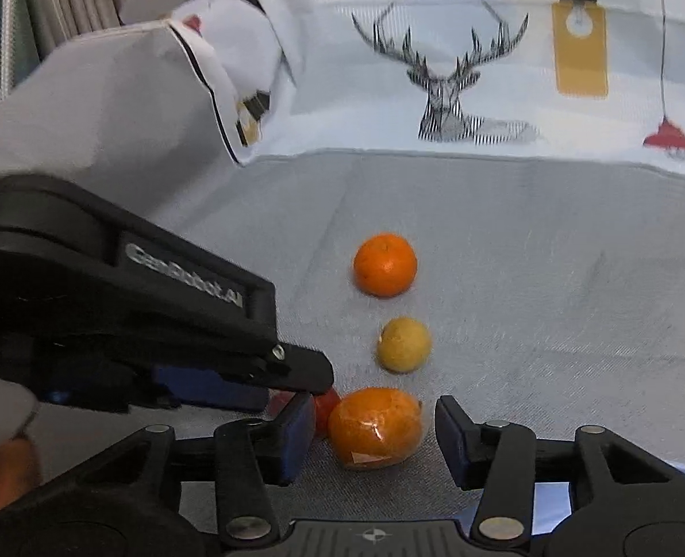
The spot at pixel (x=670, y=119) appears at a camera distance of 0.345 metres.
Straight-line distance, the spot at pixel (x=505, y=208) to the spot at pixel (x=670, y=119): 0.267 metres.
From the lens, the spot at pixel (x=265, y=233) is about 0.326 metres away.
